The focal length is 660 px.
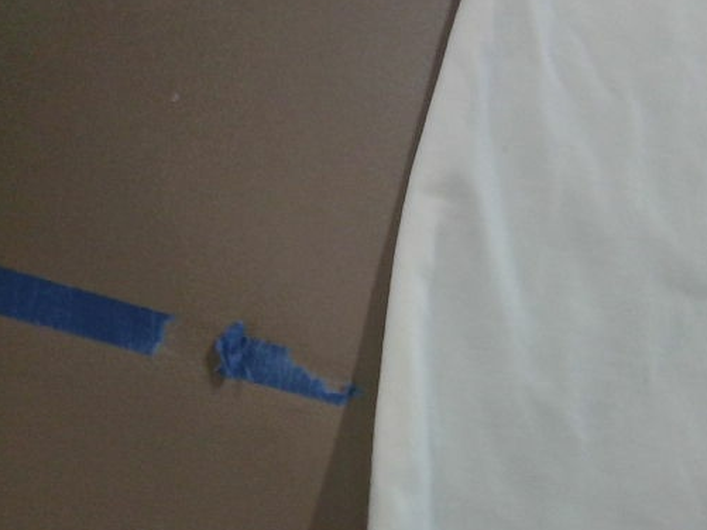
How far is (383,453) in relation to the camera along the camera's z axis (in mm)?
161

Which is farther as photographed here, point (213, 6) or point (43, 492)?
point (213, 6)

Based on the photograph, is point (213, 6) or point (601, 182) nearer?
point (213, 6)

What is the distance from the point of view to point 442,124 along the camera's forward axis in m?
0.180

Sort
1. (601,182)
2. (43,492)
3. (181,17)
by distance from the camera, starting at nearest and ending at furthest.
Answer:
1. (43,492)
2. (181,17)
3. (601,182)

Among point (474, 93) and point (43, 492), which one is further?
point (474, 93)

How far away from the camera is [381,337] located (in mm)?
166

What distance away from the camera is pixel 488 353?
0.173m

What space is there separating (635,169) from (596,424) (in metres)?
0.075

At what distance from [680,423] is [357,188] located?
0.370 ft

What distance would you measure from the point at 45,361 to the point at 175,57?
0.079m

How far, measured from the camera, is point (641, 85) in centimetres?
19.9

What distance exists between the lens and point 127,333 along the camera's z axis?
0.150 meters

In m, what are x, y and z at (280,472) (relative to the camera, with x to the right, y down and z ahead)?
(-0.017, 0.049, 0.154)

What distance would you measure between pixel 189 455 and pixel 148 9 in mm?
109

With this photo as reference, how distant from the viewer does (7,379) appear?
0.142 meters

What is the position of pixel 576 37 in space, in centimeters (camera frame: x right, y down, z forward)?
(6.6, -6.7, 19.5)

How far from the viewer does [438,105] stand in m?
0.180

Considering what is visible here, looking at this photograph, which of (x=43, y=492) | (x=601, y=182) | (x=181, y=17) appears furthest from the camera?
(x=601, y=182)

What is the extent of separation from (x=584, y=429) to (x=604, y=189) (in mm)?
68

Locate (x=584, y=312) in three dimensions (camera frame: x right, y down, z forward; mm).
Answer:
(64, 13, 182)

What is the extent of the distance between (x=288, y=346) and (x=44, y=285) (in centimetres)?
5.7

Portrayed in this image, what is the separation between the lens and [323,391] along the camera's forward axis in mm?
160
